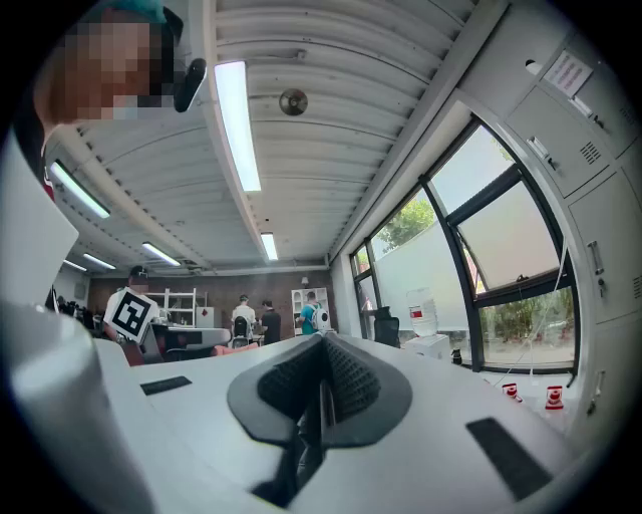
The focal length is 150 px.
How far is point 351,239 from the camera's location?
133.38 inches

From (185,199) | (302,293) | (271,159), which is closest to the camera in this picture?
(271,159)

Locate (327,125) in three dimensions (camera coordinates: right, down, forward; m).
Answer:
(0.059, -1.429, 1.339)

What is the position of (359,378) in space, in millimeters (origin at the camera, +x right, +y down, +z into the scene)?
(21, 69, 72)

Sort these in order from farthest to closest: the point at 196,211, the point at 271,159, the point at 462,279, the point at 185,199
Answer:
the point at 196,211 > the point at 185,199 > the point at 271,159 > the point at 462,279

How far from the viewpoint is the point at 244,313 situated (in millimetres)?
2790

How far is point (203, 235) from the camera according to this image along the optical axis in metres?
2.873

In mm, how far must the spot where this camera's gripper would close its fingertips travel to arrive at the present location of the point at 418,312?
1470

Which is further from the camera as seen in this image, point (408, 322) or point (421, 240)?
point (408, 322)

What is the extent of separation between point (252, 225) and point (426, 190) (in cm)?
273.1

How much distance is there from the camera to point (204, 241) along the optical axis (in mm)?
3092

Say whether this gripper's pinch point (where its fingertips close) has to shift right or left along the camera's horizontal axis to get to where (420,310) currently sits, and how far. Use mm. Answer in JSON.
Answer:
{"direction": "right", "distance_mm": 895}

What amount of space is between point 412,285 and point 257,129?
285.3 centimetres

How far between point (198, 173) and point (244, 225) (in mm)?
1396

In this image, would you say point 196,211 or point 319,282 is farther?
point 319,282

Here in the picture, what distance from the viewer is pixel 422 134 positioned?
1.204m

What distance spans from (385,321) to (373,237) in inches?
71.15

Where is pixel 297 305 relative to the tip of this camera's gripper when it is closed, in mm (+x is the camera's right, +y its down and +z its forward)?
(-740, 1396, 4346)

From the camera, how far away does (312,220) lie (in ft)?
9.884

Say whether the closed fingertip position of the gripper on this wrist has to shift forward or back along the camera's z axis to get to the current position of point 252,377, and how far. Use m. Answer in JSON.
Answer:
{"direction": "back", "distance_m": 0.048}

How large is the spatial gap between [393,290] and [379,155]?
7.138 feet

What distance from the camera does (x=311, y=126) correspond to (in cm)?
133.1

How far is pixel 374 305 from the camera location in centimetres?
324.0

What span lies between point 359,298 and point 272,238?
2649 mm

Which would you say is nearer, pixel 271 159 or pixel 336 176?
pixel 271 159

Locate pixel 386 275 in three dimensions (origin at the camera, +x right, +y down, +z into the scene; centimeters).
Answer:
(121.5, 33.3, 271.9)

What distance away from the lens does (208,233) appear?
2847mm
